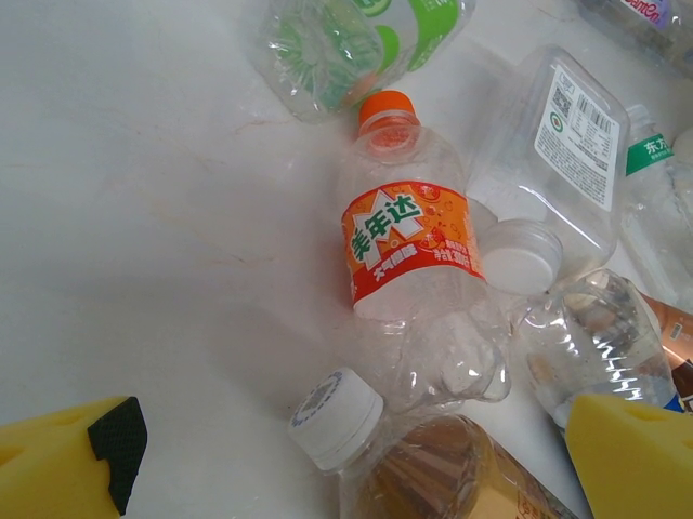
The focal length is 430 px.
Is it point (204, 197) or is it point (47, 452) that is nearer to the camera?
point (47, 452)

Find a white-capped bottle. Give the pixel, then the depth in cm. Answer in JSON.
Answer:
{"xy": [338, 415], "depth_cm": 13.2}

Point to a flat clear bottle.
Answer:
(563, 142)

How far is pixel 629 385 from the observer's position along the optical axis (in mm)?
191

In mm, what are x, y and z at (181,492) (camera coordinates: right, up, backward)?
(-56, -79, -143)

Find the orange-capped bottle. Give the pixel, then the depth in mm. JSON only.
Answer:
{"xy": [412, 231], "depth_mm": 163}

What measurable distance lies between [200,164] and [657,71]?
542mm

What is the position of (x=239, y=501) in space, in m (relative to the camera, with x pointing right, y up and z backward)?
(-0.038, -0.086, -0.150)

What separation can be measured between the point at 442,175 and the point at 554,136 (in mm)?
97

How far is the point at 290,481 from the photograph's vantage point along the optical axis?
0.160 metres

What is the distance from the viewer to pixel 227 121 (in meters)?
0.201

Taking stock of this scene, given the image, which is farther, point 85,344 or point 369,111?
point 369,111

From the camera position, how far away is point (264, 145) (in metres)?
0.206

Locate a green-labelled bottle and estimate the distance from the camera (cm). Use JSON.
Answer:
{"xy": [357, 37], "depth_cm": 18.6}

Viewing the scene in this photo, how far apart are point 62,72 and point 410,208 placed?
6.02 inches

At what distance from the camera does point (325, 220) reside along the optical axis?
0.207 metres

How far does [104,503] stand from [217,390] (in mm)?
77

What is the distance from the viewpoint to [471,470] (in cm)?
12.9

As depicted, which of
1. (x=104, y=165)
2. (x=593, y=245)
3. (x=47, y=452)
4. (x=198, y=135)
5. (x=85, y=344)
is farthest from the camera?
(x=593, y=245)

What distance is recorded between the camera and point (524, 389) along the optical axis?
0.746ft

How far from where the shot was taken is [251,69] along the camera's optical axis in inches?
8.60
